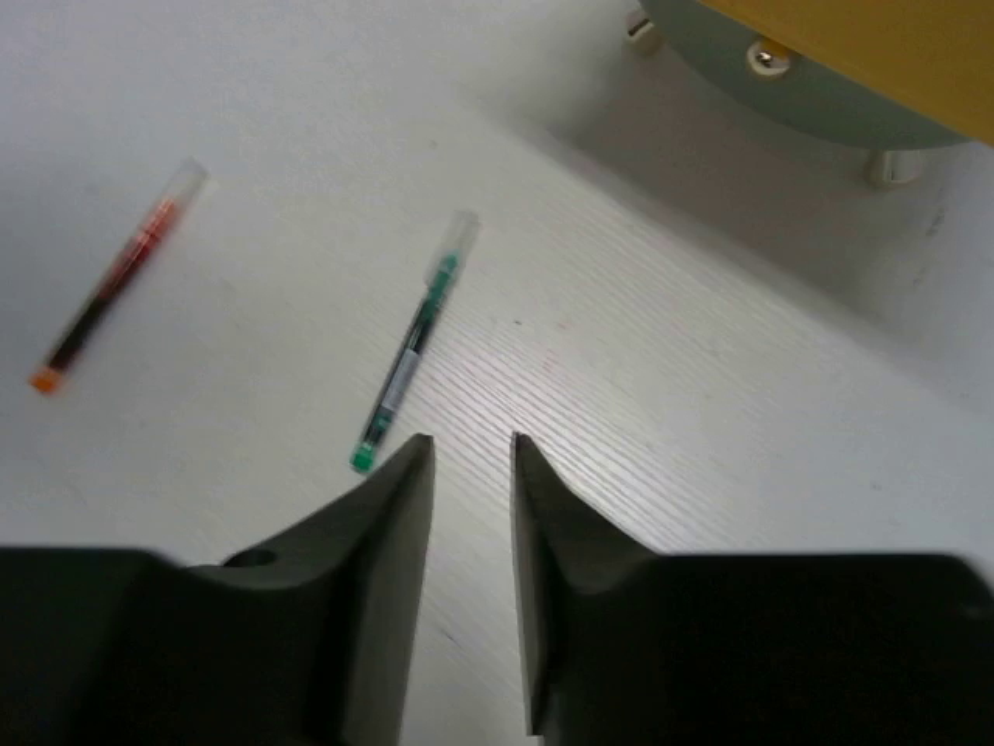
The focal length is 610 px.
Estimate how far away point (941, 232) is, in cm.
31.3
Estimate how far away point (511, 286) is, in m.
0.305
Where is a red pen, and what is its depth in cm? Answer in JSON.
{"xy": [114, 296], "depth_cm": 30.4}
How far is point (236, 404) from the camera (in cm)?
28.6
